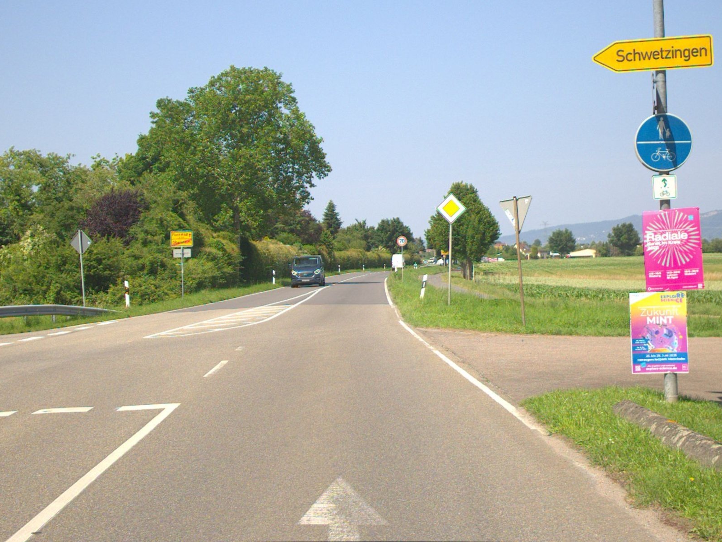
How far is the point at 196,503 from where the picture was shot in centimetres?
948

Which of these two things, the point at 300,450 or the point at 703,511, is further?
the point at 300,450

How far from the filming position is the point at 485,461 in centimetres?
1123

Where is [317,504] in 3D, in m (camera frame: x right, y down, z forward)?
(-0.26, 1.39, 9.31)

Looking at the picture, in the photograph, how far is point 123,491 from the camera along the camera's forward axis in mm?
10051

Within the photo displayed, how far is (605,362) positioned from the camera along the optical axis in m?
21.6

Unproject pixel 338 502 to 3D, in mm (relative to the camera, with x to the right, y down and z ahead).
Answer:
(-136, 1409, 9506)

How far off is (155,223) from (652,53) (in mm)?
65089

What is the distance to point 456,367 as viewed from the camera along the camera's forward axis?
20590mm

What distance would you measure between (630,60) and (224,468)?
7326 millimetres

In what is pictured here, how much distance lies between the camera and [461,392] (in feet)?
55.0

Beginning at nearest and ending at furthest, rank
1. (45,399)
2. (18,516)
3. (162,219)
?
(18,516) → (45,399) → (162,219)

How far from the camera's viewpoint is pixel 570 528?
8.36 metres

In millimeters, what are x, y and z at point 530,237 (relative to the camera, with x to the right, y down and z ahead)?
(3503, -682, 31882)

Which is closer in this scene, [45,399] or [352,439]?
[352,439]

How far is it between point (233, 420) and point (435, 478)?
4535mm

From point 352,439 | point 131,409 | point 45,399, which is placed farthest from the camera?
point 45,399

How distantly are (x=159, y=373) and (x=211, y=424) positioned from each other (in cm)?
658

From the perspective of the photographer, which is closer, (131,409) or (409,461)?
(409,461)

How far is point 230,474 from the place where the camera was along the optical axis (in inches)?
424

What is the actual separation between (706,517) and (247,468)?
379 cm

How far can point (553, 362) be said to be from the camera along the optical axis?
21847 millimetres

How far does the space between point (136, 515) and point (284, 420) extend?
4959mm
